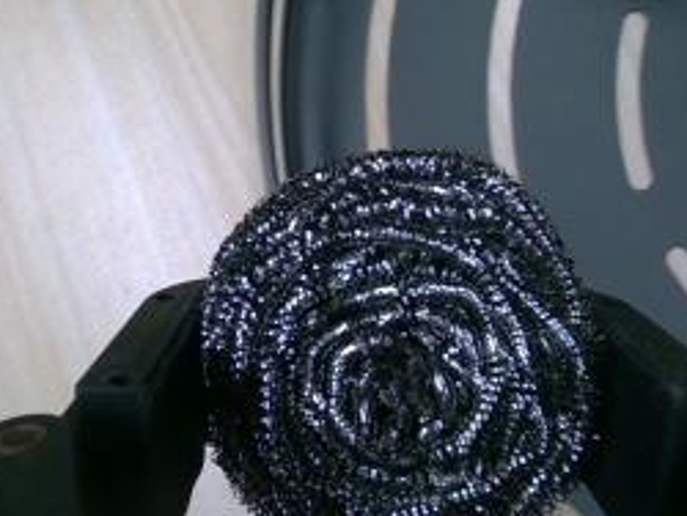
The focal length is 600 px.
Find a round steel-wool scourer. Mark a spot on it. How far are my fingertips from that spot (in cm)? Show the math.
Where the fingertips would meet: at (367, 311), depth ≈ 11.2 cm
Round steel-wool scourer: at (399, 333), depth ≈ 6.5 cm
Ahead = object depth - fingertip depth = 6.5 - 11.2 = -4.7 cm
Right of the fingertips ≈ 0.0 cm
Down from the fingertips ≈ 0.0 cm
Total distance = sqrt(ahead^2 + right^2 + down^2) = sqrt((-4.7)^2 + 0.0^2 + 0.0^2) = 4.7 cm
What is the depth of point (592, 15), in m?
0.191
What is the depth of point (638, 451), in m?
0.066
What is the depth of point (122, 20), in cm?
21.3
